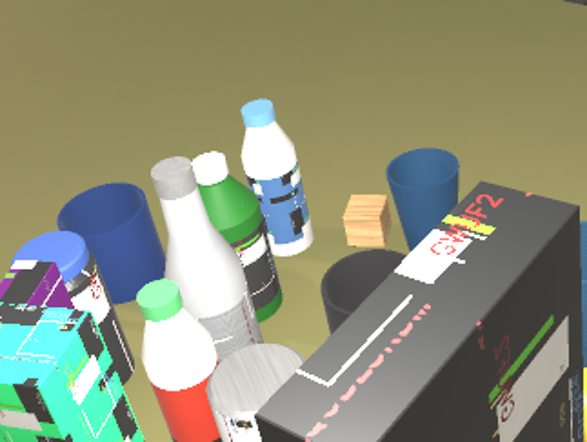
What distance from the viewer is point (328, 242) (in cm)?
97.2

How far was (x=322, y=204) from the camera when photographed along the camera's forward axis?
1.027 metres

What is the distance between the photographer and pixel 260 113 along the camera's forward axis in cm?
88.8

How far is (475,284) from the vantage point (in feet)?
1.474

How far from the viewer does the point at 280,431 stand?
0.403 metres

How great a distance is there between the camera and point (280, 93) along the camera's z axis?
1.239m

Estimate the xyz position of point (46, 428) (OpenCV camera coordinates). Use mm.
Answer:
(-129, 108, 503)

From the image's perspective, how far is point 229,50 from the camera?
1.371 meters

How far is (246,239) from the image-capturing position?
84.3cm

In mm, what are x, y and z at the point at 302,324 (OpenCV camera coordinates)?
(8, 93, 882)
